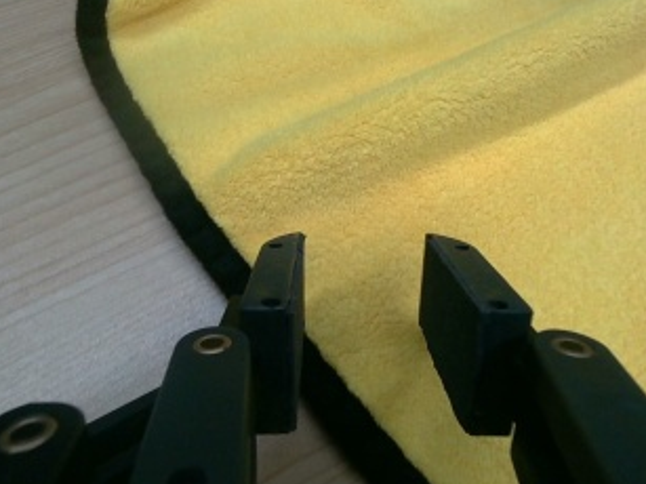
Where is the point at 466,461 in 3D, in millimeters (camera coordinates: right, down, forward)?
(33, 51, 106)

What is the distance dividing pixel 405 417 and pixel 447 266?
46mm

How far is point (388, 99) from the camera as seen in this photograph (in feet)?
0.483

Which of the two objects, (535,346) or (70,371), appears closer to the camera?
(535,346)

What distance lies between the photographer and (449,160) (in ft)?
0.484

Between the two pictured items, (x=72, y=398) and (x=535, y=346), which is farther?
(x=72, y=398)

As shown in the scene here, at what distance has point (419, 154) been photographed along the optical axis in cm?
14.5

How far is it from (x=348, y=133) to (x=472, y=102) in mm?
46

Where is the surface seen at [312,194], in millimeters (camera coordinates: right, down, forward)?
(-3, -14, 135)

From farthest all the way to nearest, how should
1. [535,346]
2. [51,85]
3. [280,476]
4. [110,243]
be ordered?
[51,85]
[110,243]
[280,476]
[535,346]

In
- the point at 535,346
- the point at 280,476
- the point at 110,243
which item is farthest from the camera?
the point at 110,243

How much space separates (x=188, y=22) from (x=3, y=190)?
0.092 metres

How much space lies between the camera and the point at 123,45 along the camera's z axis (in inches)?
6.51

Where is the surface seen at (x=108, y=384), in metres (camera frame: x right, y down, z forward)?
(-0.051, 0.034, 0.107)

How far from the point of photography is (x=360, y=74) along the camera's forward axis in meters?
0.166

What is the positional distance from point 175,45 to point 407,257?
4.57 inches

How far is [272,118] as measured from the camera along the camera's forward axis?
0.498 ft

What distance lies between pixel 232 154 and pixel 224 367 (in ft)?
0.302

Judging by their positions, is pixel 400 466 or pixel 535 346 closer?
pixel 535 346

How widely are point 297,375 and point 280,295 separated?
0.015 m

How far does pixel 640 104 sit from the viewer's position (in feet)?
0.554

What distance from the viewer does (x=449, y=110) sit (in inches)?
5.88

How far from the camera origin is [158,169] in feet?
0.453
